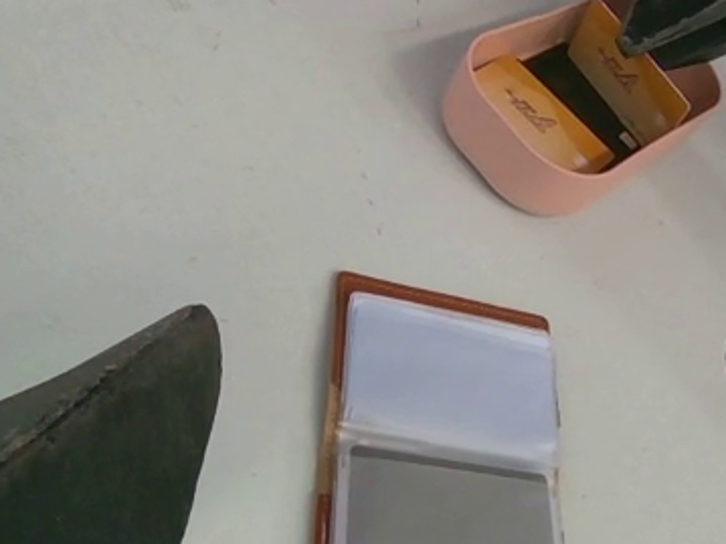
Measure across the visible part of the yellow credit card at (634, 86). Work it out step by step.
Real span ≈ 8.2 cm
Opposite edges: (581, 22), (669, 128)
Span in the image = sqrt((669 - 581)^2 + (128 - 22)^2) = 138 px
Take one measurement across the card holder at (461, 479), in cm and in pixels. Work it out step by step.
Real span ≈ 9.8 cm
Opposite edges: (319, 469), (557, 486)
Span in the image = sqrt((557 - 319)^2 + (486 - 469)^2) = 239 px
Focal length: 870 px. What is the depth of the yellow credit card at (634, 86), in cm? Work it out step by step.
Depth = focal length * real span / span in the image = 870 * 8.2 / 138 = 51.7 cm
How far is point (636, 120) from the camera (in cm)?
51.5
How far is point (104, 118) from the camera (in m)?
0.37
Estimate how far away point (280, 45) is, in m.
0.45
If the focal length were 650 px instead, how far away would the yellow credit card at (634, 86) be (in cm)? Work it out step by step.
Depth = focal length * real span / span in the image = 650 * 8.2 / 138 = 38.6 cm
